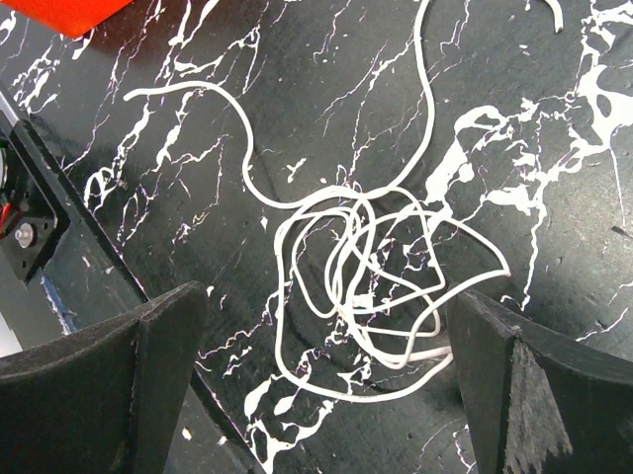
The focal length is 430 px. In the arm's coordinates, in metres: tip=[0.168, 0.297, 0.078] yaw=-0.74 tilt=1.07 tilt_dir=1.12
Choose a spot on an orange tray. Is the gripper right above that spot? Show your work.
Orange tray: at (69, 19)
Spot straight below the gripper: (391, 292)
Gap right in the image ≈ -0.241 m
Gap up in the image ≈ 0.206 m
Image right, in the arm's axes = (cos(yaw), sin(yaw)) = (cos(-0.74), sin(-0.74)) = (0.738, -0.674)
Image up, in the arm's axes = (-sin(yaw), cos(yaw)) = (0.674, 0.738)
Move = gap right × image right + gap up × image up = -0.241 × (0.738, -0.674) + 0.206 × (0.674, 0.738) = (-0.039, 0.314) m
New position = tip + move = (0.168, 0.297) + (-0.039, 0.314) = (0.129, 0.611) m
Distance to move = √((-0.039)² + 0.314²) = 0.316 m
Lined up (within 0.02 m)? 0.316 ≥ 0.02, so no
